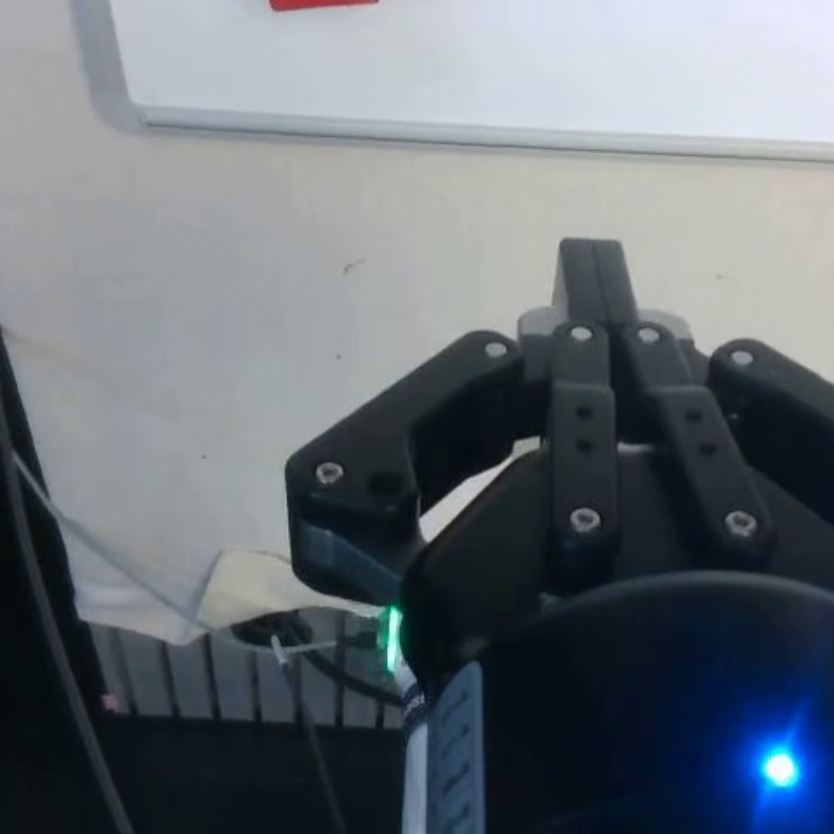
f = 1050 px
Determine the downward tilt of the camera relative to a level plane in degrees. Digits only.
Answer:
46
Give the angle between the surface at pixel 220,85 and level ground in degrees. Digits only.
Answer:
2
